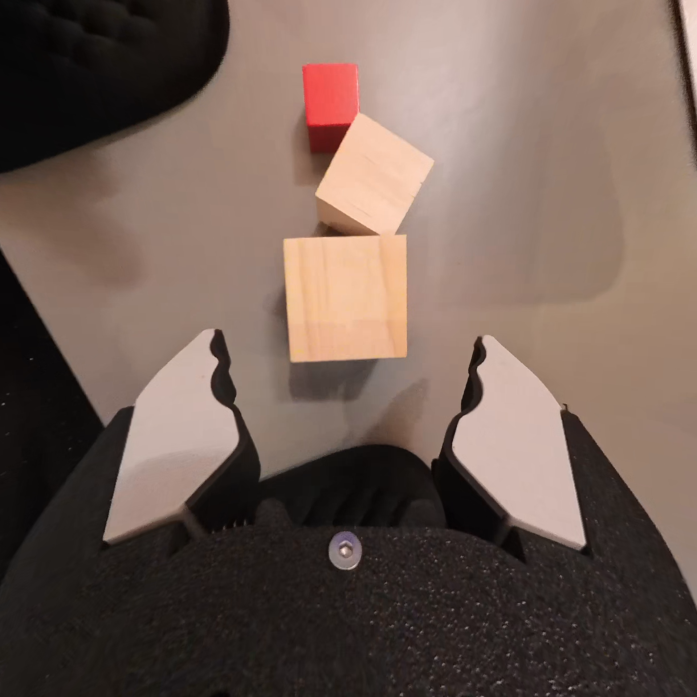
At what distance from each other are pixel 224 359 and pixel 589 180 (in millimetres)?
219

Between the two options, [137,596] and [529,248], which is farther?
[529,248]

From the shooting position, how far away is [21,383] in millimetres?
174

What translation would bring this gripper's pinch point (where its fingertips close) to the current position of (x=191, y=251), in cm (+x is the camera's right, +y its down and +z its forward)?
(-8.8, -4.5, 2.0)

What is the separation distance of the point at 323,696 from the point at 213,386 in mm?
73

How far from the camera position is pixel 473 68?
15.7 cm

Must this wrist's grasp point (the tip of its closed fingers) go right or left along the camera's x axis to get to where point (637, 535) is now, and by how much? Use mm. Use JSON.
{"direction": "right", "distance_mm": 55}

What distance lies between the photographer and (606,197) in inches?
6.67

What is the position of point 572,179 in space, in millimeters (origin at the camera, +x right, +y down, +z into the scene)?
(128, -97, 167)

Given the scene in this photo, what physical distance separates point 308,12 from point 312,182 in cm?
8.1

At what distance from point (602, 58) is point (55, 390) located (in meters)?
0.365

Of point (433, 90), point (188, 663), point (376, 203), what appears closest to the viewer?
point (188, 663)

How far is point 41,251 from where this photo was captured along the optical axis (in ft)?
0.525

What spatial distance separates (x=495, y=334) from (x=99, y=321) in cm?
23.2

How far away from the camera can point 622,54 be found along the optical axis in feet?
0.520

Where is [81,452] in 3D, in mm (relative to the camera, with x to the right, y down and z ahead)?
(-167, 65, 183)

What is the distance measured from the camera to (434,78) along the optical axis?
0.157 m

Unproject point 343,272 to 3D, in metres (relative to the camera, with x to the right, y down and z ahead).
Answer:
(-0.002, -0.031, 0.120)

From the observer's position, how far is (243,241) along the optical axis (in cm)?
16.4

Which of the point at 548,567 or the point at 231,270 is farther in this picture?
the point at 231,270

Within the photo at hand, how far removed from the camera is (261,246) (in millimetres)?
165

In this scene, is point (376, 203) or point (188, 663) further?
point (376, 203)

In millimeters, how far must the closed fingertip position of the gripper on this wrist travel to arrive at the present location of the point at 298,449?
89

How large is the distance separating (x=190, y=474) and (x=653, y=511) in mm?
292

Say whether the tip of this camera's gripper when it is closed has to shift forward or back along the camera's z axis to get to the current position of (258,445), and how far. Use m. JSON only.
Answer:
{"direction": "forward", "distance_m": 0.038}

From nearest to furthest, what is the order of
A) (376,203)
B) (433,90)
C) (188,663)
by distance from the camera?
(188,663) → (376,203) → (433,90)

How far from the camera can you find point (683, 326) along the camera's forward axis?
0.183 m
